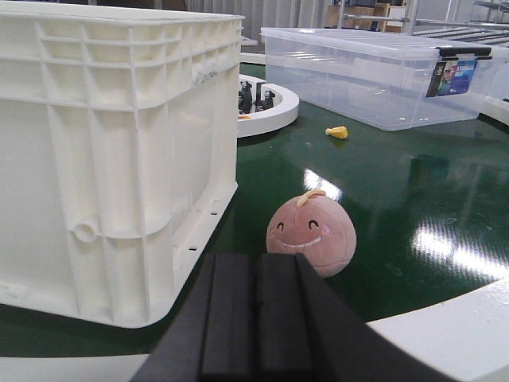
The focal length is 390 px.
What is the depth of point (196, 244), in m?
0.399
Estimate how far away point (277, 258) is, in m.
0.107
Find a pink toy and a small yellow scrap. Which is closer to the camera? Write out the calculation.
Pink toy: pixel (312, 226), depth ≈ 33.9 cm
Small yellow scrap: pixel (339, 131), depth ≈ 79.2 cm
Depths: 33.9 < 79.2
Closer to the camera: pink toy
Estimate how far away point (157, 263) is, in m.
0.295
